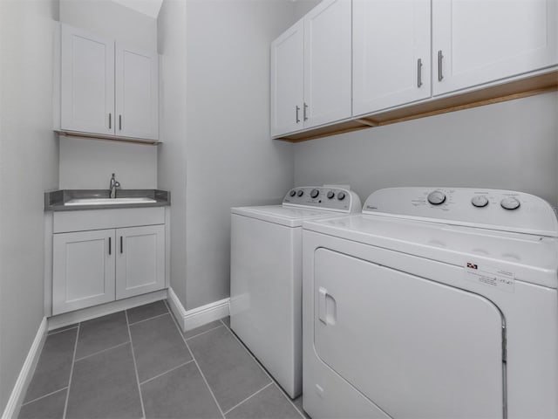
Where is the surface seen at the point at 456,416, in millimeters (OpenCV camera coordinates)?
(469, 547, 634)

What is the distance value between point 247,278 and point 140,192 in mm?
1713

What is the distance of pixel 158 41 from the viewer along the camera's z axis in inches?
98.5

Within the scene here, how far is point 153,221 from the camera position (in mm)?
2086

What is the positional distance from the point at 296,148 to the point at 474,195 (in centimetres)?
147

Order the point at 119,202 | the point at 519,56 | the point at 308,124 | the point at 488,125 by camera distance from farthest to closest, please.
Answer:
the point at 119,202
the point at 308,124
the point at 488,125
the point at 519,56

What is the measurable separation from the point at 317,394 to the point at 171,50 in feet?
8.45

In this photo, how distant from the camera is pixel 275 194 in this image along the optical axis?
7.06ft

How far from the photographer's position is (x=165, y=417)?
107 cm

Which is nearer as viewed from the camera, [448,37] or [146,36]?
[448,37]

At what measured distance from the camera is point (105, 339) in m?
1.61

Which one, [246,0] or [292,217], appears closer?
[292,217]

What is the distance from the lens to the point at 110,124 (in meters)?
2.16

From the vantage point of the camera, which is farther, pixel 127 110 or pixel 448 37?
pixel 127 110

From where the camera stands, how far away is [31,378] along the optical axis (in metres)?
1.27

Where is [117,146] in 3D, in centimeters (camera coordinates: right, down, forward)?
(-162, -63, 241)

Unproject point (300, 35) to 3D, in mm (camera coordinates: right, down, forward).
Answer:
(152, -1239, 1711)

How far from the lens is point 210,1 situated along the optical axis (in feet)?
5.70

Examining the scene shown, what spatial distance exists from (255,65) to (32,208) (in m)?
1.79

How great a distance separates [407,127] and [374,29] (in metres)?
0.56

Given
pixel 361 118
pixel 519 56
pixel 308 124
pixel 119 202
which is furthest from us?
pixel 119 202

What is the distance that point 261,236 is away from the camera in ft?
4.43

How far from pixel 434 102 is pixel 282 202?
4.37 feet
